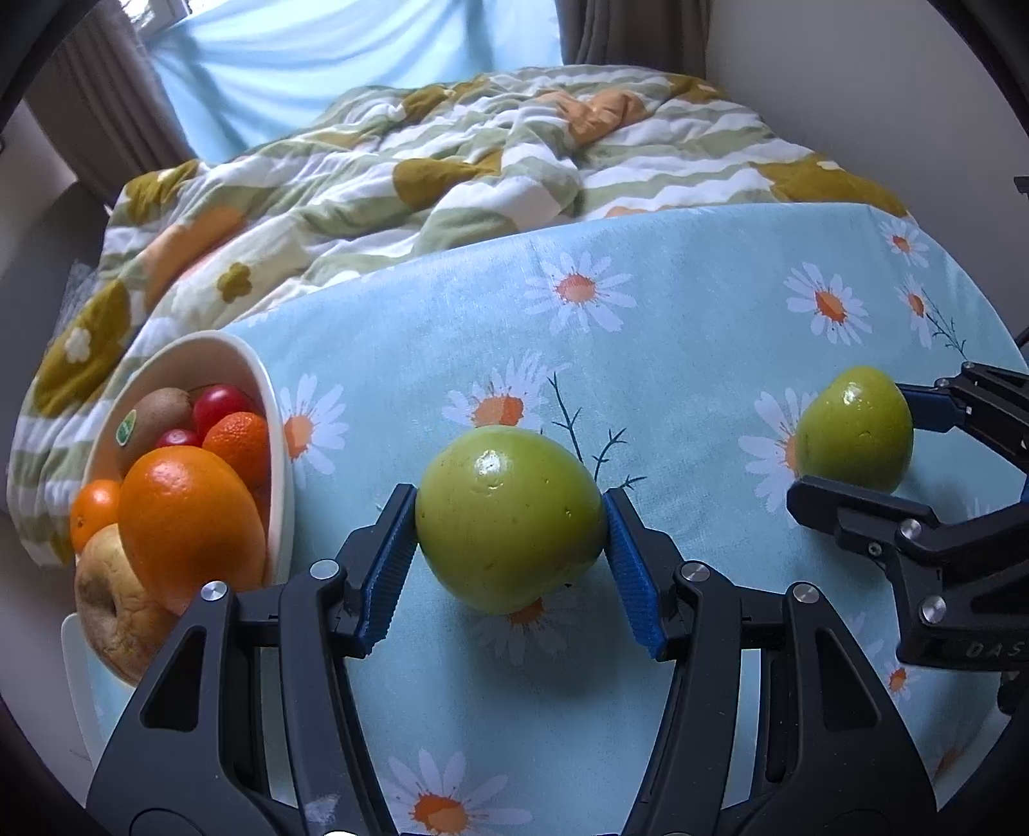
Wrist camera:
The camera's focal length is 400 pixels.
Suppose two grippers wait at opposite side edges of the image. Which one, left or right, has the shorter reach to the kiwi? Left
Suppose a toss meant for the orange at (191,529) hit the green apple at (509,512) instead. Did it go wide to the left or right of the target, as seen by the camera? Right
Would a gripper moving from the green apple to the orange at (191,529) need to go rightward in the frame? No
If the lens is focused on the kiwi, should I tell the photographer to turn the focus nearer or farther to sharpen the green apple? Nearer
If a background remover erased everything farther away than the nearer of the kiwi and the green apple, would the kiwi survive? No
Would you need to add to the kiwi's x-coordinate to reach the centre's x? Yes
